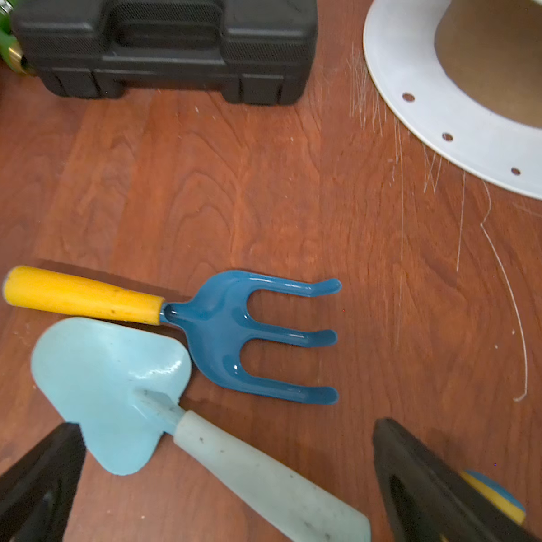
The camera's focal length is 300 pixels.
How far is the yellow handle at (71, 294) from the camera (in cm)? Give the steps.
Actual size ≈ 10.1 cm
Edge pixels: (4, 283), (160, 310)
Size in the image = sqrt((160 - 4)^2 + (310 - 283)^2) = 158 px
Depth = focal length * actual size / size in the image = 300 * 10.1 / 158 = 19.2 cm
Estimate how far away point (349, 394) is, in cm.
18.7
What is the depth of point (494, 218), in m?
0.229
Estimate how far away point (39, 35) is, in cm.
22.6
